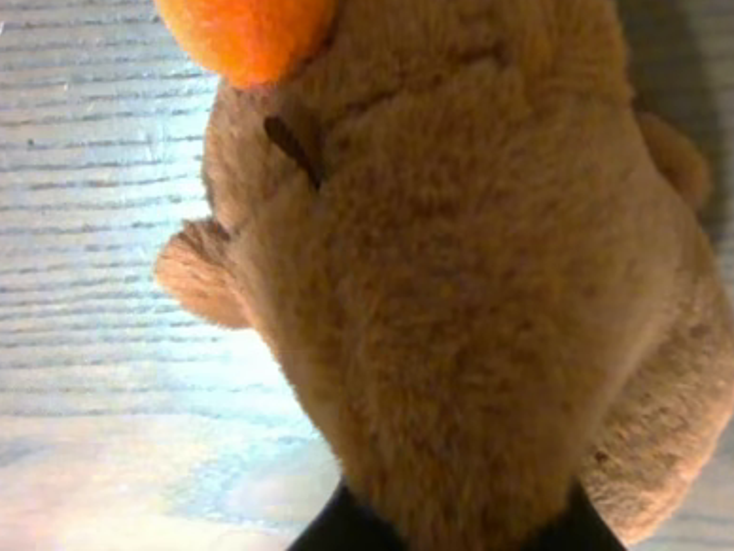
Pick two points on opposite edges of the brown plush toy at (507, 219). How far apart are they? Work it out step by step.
Real size ≈ 5.9 cm
Edges: (304, 408), (630, 106)
Size in the image = √((630 - 304)² + (408 - 106)²) = 444 px
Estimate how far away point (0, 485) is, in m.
0.195
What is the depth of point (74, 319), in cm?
15.6
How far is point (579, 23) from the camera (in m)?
0.085
